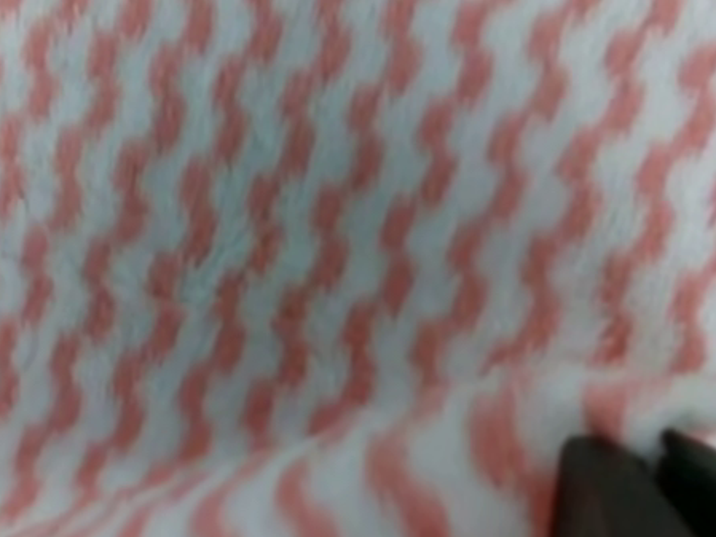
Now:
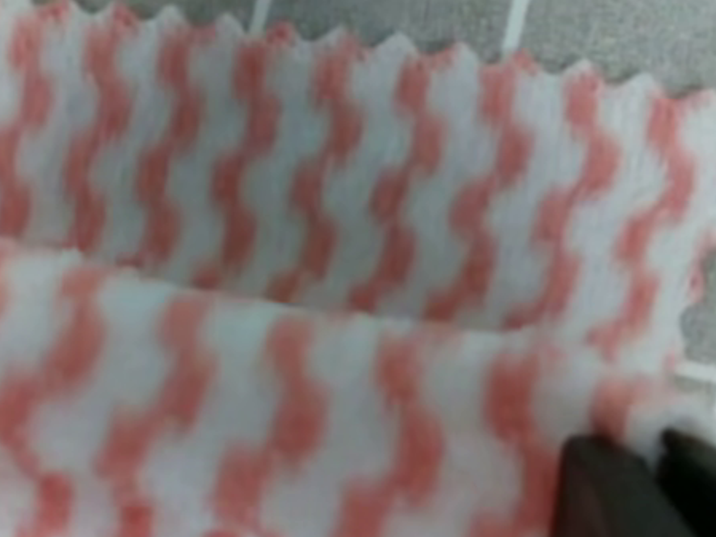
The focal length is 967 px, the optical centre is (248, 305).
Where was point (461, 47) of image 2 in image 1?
out of view
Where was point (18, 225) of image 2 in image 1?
[267, 58]
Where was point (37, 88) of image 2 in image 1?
out of view
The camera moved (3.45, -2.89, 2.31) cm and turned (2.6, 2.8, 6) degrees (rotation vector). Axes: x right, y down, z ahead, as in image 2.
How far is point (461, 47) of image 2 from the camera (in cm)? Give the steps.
Match in image 1: out of view, so can't triangulate
Depth by eye ≈ 17.8 cm
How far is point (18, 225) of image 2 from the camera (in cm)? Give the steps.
Match in image 1: (267, 58)
Lens distortion: small
With the camera's turn undone = (267, 58) rotated by (-2.6, -2.8, -6) degrees = (196, 106)
Shift in x = 196 - 18 = 178 px
Pixels from centre = 196 - 248 = -52 px
Depth = (focal length × move right - pixels from centre × move ahead) / shift = (967 × 3.45 - (-52) × 2.31) / 178 = (3336.15 - (-120.12)) / 178 = 3456.27 / 178 = 19.4 cm
